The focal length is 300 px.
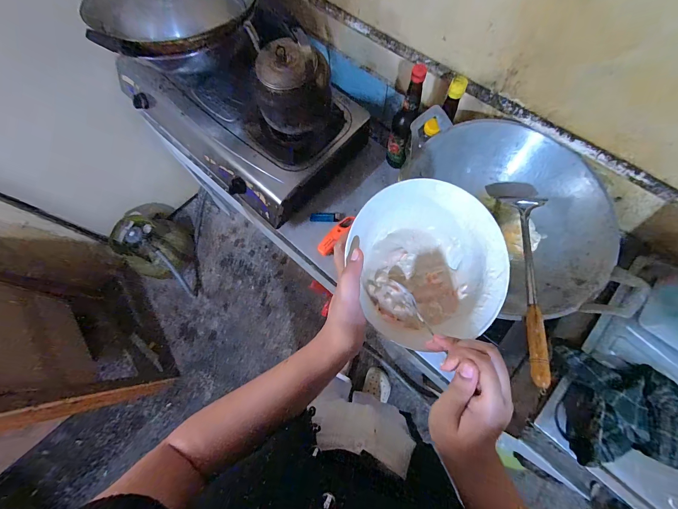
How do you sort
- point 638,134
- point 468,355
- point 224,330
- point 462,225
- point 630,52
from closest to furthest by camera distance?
point 468,355 → point 462,225 → point 630,52 → point 638,134 → point 224,330

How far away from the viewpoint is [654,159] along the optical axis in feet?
1.655

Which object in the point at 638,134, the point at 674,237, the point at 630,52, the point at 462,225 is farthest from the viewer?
the point at 674,237

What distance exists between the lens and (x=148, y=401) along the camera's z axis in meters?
1.197

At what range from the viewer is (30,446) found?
0.894 m

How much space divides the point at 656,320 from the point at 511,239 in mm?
274

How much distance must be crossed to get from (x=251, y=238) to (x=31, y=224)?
738 millimetres

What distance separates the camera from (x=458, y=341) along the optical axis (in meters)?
0.276

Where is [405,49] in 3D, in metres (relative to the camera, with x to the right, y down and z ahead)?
(0.146, -0.449, 0.655)

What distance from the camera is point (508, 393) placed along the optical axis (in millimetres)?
251

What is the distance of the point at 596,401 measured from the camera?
499mm

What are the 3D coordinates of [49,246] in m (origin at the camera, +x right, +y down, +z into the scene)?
(-1.054, -0.028, 1.094)

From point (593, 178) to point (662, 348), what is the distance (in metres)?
0.327

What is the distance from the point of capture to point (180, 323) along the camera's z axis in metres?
1.307

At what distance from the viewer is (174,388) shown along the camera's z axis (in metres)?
1.226

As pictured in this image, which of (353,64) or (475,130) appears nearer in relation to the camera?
(475,130)

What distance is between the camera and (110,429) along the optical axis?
1139 millimetres

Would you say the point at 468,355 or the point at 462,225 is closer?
the point at 468,355

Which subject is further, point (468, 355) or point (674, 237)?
point (674, 237)

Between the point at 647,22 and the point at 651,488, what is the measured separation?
2.365 feet

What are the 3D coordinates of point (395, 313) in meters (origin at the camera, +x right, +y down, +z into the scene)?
(0.063, 0.065, 0.331)

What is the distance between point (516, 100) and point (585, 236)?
292 millimetres

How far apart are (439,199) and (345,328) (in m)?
0.188
